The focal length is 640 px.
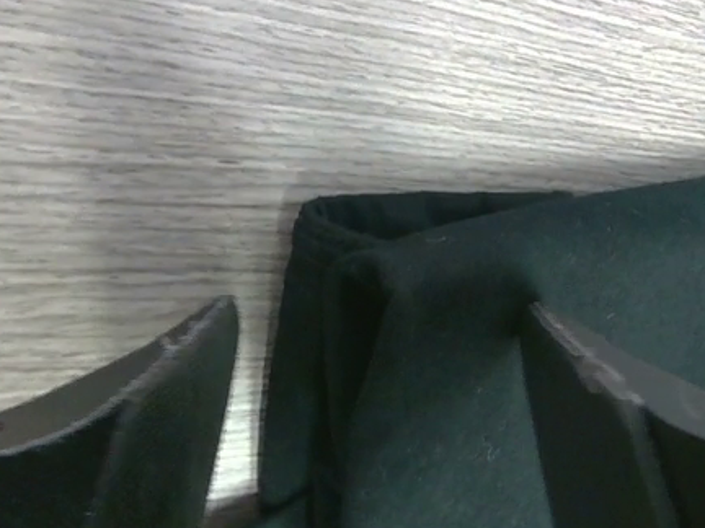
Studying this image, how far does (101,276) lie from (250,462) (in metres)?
0.061

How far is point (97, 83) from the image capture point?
0.431ft

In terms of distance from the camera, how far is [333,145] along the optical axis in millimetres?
154

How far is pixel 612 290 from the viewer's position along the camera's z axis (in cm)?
15.6

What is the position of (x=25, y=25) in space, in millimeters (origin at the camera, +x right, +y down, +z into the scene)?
(-63, -46, 124)

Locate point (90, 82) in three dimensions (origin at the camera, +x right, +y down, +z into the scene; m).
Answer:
(-0.053, -0.037, 0.131)

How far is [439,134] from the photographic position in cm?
16.5

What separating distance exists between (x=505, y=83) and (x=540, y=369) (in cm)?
8.2

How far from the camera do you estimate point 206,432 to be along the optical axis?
124 millimetres

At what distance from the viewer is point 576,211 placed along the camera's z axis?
0.515ft

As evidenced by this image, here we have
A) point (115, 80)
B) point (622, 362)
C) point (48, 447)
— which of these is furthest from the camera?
point (115, 80)

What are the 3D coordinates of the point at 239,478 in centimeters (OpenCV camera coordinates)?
(-2.8, 5.4, 16.6)

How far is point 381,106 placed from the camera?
0.513ft

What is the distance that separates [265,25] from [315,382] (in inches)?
3.26

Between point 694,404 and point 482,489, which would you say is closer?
point 694,404

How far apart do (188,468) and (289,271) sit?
0.179ft

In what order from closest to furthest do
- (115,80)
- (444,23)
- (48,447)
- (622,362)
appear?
1. (48,447)
2. (622,362)
3. (115,80)
4. (444,23)

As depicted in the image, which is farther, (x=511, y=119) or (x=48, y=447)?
(x=511, y=119)

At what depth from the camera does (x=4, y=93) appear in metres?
0.126

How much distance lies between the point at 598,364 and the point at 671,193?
3.89 inches

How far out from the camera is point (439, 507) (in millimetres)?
154

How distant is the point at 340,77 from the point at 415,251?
1.89 inches
